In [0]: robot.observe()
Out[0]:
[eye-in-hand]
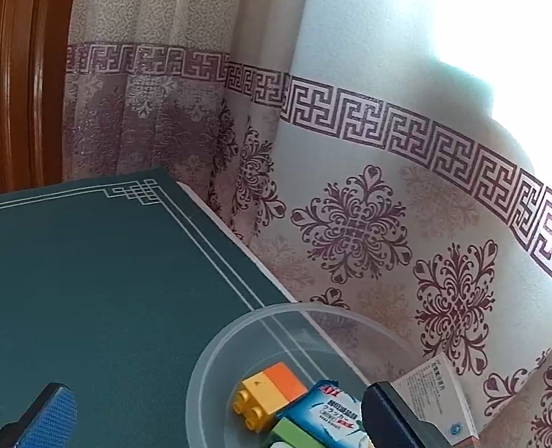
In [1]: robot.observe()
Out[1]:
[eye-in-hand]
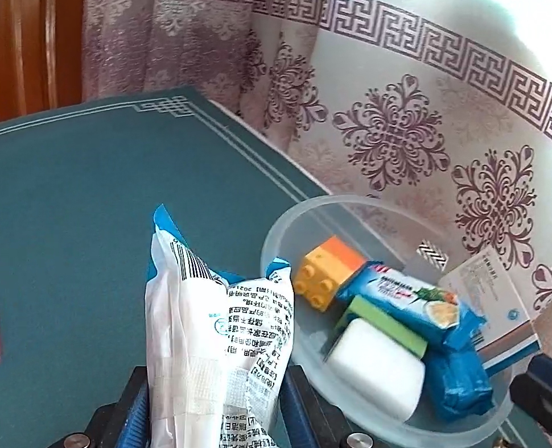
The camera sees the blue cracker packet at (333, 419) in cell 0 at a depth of 20.9 cm.
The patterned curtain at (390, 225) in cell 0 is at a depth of 37.2 cm.
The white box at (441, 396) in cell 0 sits 22.9 cm from the camera.
